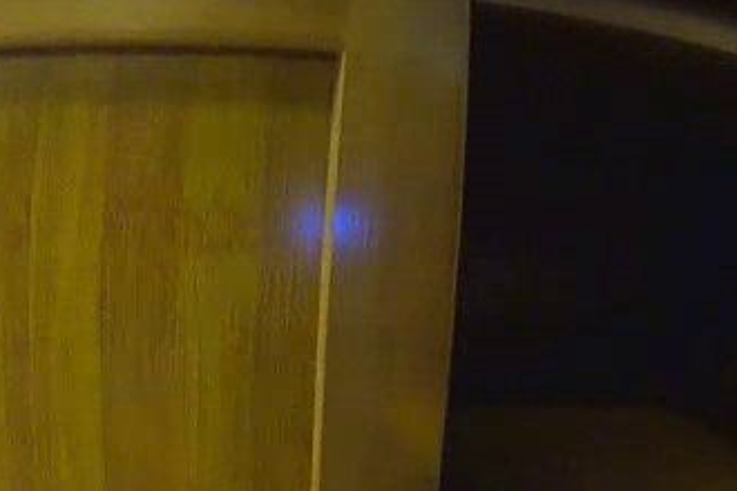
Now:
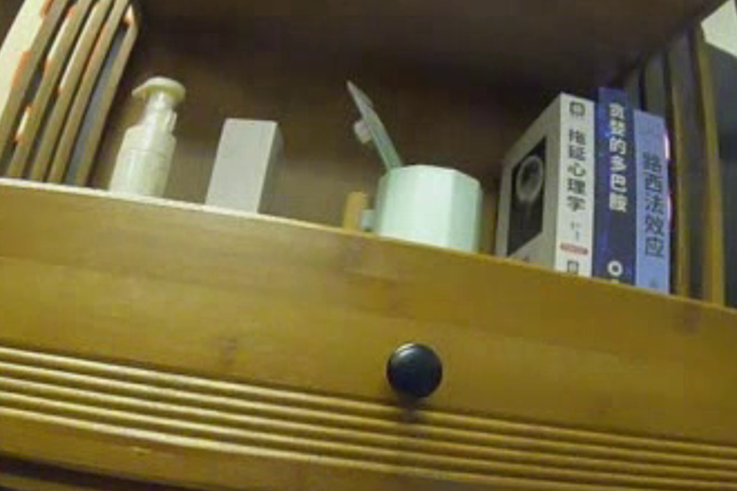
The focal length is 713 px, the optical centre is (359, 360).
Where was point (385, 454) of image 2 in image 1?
out of view
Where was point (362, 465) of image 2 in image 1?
out of view
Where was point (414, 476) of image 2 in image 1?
out of view
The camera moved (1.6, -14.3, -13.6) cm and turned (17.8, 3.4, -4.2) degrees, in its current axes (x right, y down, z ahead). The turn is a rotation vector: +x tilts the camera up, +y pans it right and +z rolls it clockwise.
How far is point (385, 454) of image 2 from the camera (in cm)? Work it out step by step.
Same point in image 1: out of view, so can't triangulate
Depth by eye ≈ 31.5 cm
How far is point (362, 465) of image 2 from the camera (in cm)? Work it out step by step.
Same point in image 1: out of view, so can't triangulate
Depth by eye ≈ 31.2 cm
